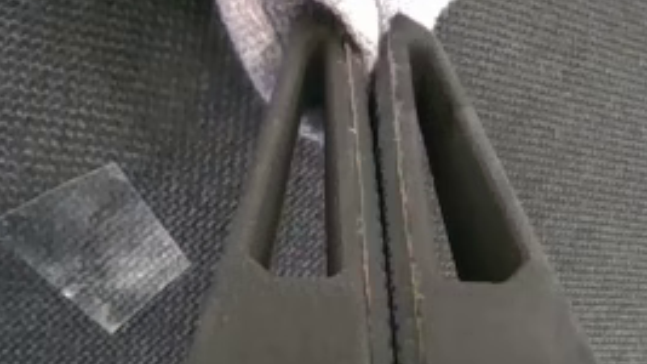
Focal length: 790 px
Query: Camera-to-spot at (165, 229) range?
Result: 125 millimeters.
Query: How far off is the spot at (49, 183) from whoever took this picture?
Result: 114 millimeters.
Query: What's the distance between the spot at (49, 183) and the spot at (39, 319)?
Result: 21 millimeters.
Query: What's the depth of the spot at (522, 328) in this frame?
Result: 84 millimeters.
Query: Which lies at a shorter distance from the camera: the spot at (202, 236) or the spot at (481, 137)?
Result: The spot at (481, 137).
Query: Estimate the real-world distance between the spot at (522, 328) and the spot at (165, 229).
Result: 62 millimeters.
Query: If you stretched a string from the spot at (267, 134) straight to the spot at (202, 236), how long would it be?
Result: 32 millimeters.
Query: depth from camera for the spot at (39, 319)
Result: 117 millimeters.
